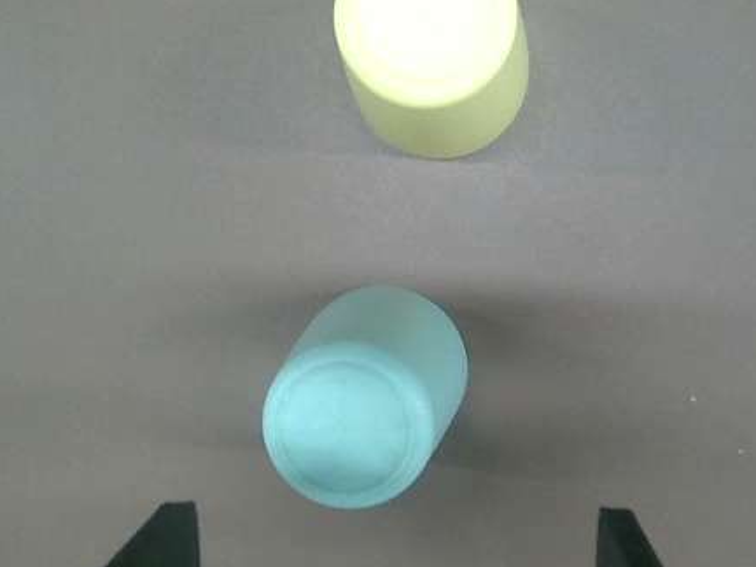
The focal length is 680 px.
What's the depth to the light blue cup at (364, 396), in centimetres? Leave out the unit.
21.5
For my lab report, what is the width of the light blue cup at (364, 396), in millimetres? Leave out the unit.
57
